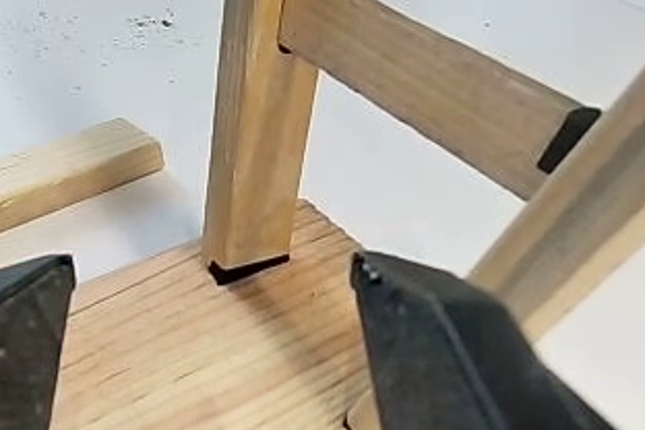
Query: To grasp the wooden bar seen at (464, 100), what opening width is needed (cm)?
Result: 2.4 centimetres
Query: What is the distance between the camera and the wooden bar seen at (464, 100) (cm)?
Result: 16.1 centimetres
